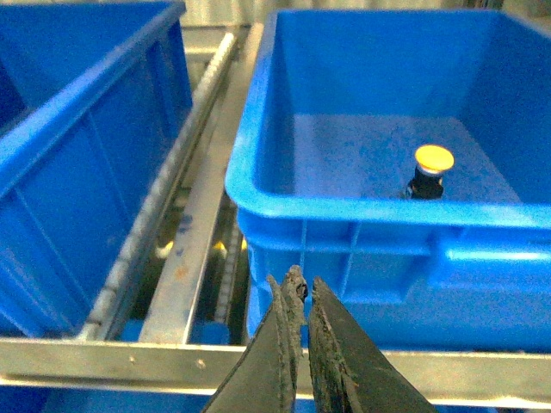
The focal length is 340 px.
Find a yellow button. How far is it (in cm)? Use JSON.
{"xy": [433, 158], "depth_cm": 36.8}
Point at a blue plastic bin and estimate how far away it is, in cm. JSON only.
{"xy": [425, 273], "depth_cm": 19.2}
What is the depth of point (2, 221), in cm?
22.0
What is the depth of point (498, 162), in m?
0.469
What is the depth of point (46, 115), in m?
0.249
